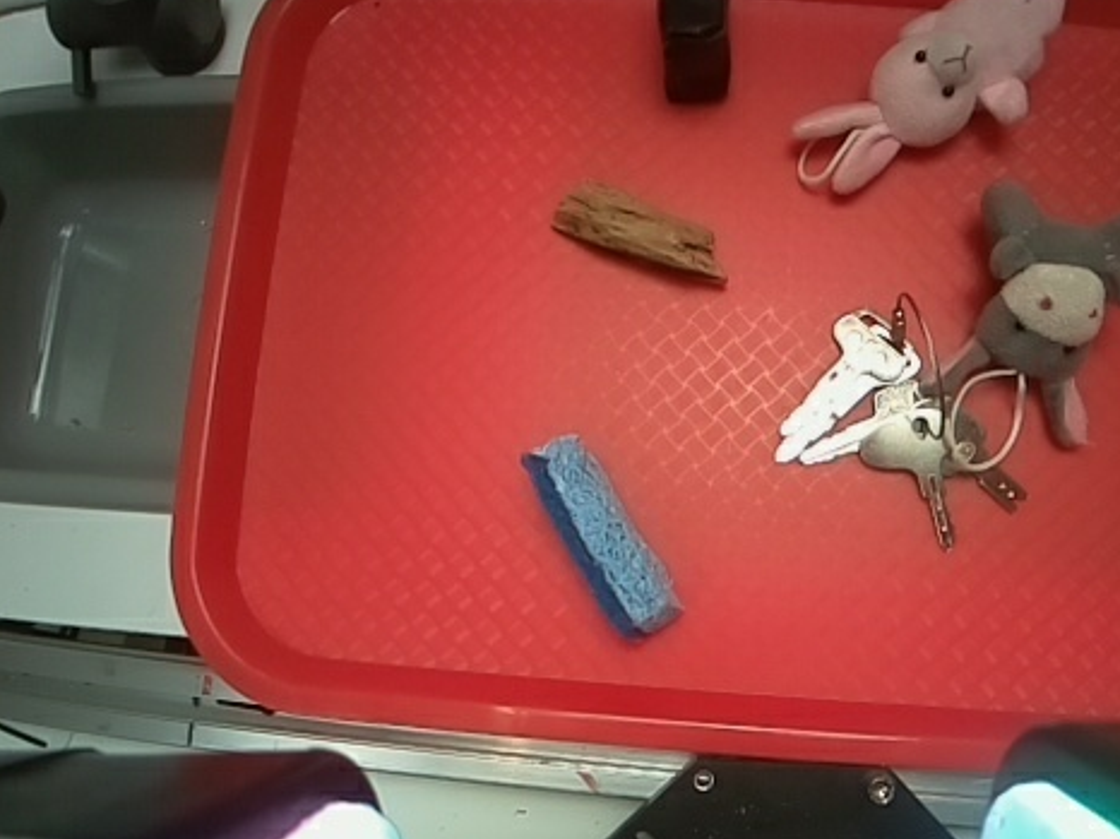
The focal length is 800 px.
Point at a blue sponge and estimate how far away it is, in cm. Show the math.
Location: (604, 534)
Edge pixels: (550, 443), (658, 631)
Apparent size = sqrt((658 - 550)^2 + (631 - 443)^2) = 217 px
Actual size: about 7.1 cm
Distance from the camera = focal length * actual size / apparent size = 800 * 7.1 / 217 = 26.2 cm
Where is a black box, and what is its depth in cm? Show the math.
Location: (698, 8)
Edge pixels: (659, 15), (727, 15)
Apparent size = 727 - 659 = 68 px
Actual size: about 2.3 cm
Distance from the camera = focal length * actual size / apparent size = 800 * 2.3 / 68 = 27.1 cm
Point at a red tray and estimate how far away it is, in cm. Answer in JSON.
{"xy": [419, 215], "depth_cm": 30.0}
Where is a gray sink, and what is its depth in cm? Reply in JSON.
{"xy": [56, 313], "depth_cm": 31.1}
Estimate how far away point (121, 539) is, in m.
0.297
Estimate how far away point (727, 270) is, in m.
0.293
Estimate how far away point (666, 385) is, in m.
0.290
